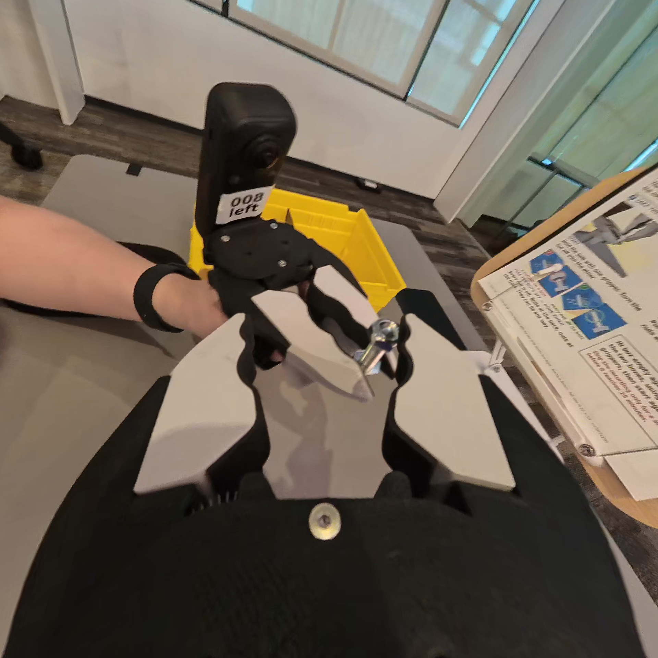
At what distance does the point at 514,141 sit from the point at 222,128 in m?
3.71

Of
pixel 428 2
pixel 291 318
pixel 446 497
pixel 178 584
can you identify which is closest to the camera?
pixel 178 584

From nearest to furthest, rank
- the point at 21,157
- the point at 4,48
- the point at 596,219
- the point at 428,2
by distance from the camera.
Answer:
the point at 596,219 → the point at 21,157 → the point at 4,48 → the point at 428,2

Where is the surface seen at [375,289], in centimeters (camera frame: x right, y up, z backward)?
(6.8, 5.8, -40.1)

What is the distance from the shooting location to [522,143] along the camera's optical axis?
9.010ft

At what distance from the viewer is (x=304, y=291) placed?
0.21 m

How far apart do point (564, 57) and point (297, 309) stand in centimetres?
351.0

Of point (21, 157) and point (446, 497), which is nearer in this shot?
point (446, 497)

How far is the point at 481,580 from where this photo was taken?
0.04 m

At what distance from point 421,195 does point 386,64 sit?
1.42 metres

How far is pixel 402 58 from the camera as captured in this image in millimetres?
2293

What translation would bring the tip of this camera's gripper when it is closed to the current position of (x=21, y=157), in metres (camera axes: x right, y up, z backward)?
(-1.512, 0.839, -1.212)

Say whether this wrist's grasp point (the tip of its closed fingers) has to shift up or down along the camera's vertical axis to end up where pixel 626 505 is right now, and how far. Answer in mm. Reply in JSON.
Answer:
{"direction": "down", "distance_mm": 171}

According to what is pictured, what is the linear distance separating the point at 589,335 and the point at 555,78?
3.23 meters

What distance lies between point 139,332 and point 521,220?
15.908 feet

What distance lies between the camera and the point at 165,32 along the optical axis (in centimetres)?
183.3

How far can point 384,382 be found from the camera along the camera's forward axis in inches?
16.54

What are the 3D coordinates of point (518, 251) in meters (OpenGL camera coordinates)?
(0.268, 0.109, -0.391)

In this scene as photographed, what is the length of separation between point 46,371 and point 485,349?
67.0cm

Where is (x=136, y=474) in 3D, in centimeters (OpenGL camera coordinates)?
(-4.3, -3.2, -6.2)

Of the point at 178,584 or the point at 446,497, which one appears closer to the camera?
the point at 178,584

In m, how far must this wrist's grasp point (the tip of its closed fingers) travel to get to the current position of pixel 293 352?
0.03

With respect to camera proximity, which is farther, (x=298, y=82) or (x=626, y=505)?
(x=298, y=82)

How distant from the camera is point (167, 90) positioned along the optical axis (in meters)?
2.05

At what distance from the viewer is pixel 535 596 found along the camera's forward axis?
0.04 metres

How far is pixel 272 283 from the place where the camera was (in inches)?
7.16

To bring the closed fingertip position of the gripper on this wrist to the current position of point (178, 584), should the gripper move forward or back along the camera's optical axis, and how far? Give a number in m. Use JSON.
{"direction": "back", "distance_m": 0.103}
